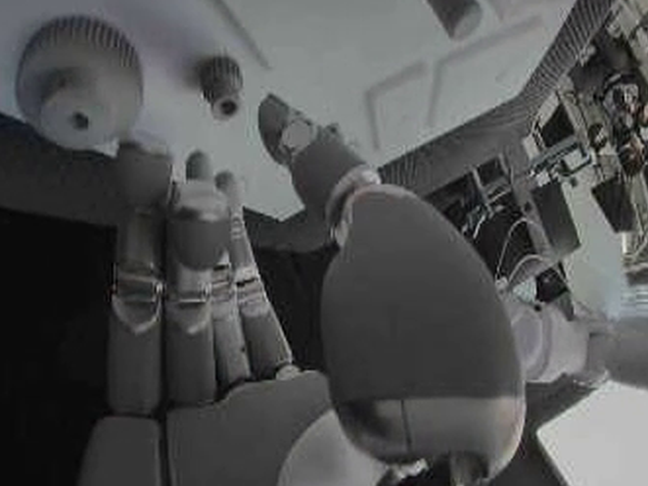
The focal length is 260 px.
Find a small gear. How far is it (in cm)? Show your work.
Pixel: (220, 81)
Opposite edges: (219, 55), (219, 118)
Span in the image = 118 - 55 = 63 px
Real span ≈ 2.7 cm
Depth = focal length · real span / span in the image = 260 · 2.7 / 63 = 11.1 cm
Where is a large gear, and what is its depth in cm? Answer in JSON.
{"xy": [77, 77], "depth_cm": 7.4}
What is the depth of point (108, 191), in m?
0.17
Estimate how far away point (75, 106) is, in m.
0.08
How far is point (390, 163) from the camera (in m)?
0.36
